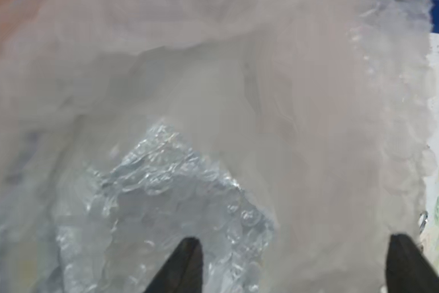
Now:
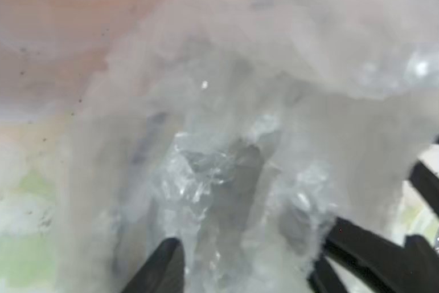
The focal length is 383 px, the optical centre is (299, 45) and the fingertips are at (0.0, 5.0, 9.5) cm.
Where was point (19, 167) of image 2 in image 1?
out of view
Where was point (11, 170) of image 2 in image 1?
out of view
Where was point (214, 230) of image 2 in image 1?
[144, 242]
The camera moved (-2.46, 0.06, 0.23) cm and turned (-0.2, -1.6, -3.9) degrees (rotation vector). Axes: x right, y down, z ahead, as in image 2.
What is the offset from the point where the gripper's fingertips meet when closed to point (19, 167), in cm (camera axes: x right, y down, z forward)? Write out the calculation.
Same point in image 1: out of view, so can't triangulate
Depth ~ 11.2 cm
Right of the camera ~ -8.2 cm
Down from the camera ~ 3.3 cm
Offset = (right, down, depth) - fingertips = (-8.2, 3.3, 11.2) - (0.0, 5.0, 9.5) = (-8.2, -1.7, 1.7) cm
Between the fingers? no
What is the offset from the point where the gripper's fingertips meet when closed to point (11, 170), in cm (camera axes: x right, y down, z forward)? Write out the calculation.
Same point in image 1: out of view, so can't triangulate
Depth ~ 11.1 cm
Right of the camera ~ -8.4 cm
Down from the camera ~ 3.4 cm
Offset = (right, down, depth) - fingertips = (-8.4, 3.4, 11.1) - (0.0, 5.0, 9.5) = (-8.4, -1.6, 1.6) cm
Between the fingers? no
